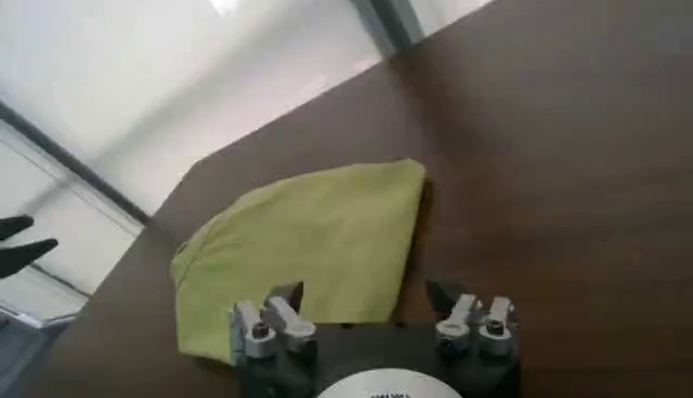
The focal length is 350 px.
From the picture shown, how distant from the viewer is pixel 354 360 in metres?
0.115

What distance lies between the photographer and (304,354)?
0.388 feet

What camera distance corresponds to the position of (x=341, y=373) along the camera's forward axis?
10.8cm

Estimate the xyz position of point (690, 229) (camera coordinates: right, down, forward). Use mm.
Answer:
(183, 16, 181)

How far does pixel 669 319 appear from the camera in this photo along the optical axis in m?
0.162

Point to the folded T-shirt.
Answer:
(315, 243)

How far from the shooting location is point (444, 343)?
0.116 metres

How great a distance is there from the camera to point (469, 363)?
10.9 centimetres

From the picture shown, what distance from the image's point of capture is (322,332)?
0.135 metres

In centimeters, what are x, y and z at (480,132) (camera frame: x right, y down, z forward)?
(13.3, -6.1, 32.4)

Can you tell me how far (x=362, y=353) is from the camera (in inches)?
4.66
